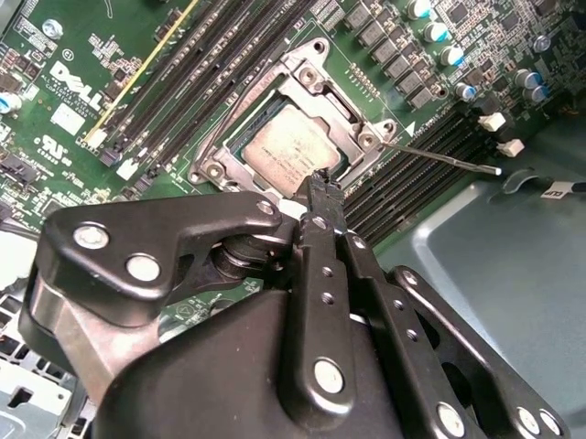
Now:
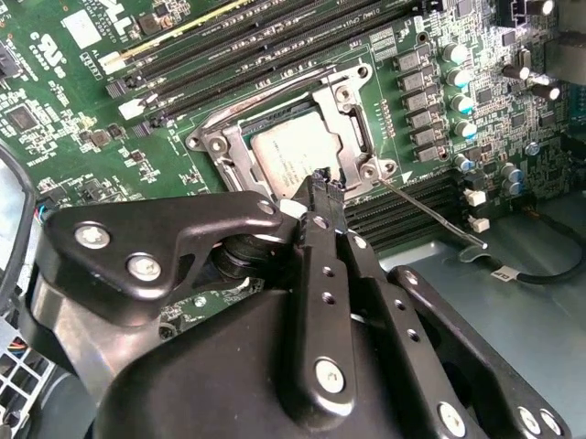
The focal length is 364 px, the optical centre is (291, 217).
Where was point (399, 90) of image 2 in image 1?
[363, 47]
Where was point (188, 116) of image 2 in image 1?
[180, 156]
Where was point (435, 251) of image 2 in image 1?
[477, 192]
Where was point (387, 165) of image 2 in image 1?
[386, 126]
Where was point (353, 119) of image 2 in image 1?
[329, 95]
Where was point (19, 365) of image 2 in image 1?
hidden
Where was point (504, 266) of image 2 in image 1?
[555, 182]
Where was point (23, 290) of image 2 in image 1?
hidden
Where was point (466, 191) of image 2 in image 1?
[480, 119]
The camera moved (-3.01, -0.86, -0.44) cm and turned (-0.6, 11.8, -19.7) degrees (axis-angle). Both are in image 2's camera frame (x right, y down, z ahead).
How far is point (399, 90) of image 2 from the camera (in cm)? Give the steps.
In image 1: (363, 47)
Lens distortion: small
Without the rotation = (363, 47) rotated by (0.6, -11.8, 19.7) degrees = (341, 69)
Parallax in x = 341 - 399 = -58 px
Pixels from centre = 341 - 291 = 50 px
Depth = (focal length * move right - pixels from centre * move ahead) / parallax = (364 * (-3.01) - 50 * (-0.44)) / (-58) = (-1095.64 - (-22)) / (-58) = -1073.64 / (-58) = 18.5 cm
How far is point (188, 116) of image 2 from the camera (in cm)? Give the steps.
In image 1: (180, 156)
Lens distortion: small
Without the rotation = (180, 156) rotated by (0.6, -11.8, 19.7) degrees = (124, 97)
Parallax in x = 124 - 188 = -64 px
Pixels from centre = 124 - 291 = -167 px
Depth = (focal length * move right - pixels from centre * move ahead) / parallax = (364 * (-3.01) - (-167) * (-0.44)) / (-64) = (-1095.64 - 73.48) / (-64) = -1169.12 / (-64) = 18.3 cm
